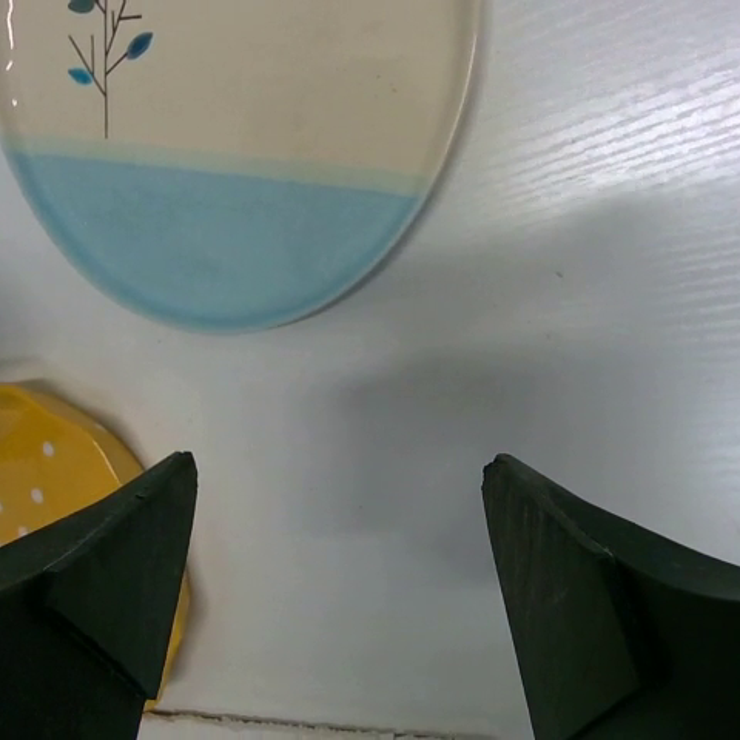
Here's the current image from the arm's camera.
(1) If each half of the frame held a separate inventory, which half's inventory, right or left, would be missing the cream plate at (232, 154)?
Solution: right
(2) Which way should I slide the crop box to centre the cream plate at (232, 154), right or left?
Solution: left
